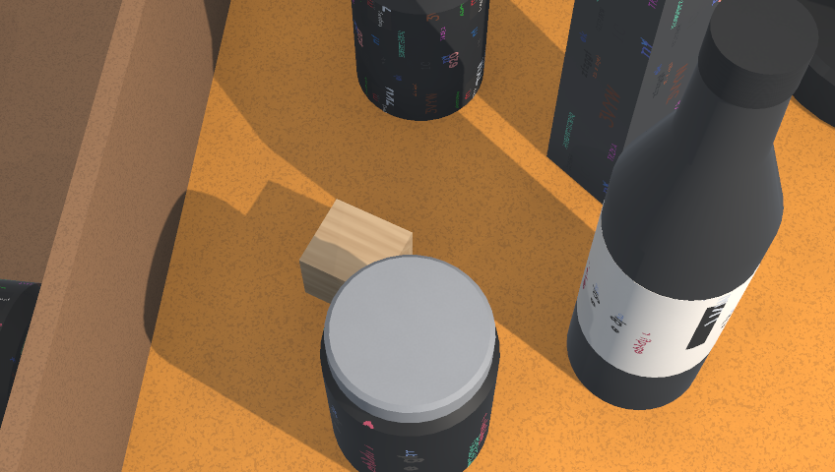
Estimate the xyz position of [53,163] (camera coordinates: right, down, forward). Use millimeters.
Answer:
(-175, -35, 584)

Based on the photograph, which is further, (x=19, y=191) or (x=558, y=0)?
(x=558, y=0)

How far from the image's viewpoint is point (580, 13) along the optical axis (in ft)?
1.59

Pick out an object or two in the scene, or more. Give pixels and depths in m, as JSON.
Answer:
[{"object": "bottle", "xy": [690, 211], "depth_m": 0.391}]

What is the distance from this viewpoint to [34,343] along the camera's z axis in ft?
1.36

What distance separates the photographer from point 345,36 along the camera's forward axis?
0.62m

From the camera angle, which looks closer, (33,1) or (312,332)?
(312,332)

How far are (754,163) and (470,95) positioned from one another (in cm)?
23.5

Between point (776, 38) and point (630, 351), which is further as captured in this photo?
point (630, 351)

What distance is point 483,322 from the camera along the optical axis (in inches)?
17.43

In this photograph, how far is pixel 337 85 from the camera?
609mm

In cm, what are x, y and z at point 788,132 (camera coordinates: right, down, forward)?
(18.2, -5.1, 59.6)

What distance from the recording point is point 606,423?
52.6 centimetres

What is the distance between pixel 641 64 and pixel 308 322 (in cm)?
18.8

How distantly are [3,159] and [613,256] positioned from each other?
0.31m

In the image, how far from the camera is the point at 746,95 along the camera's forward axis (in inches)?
13.44

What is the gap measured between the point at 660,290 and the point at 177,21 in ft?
0.81

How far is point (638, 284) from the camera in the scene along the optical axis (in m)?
0.43
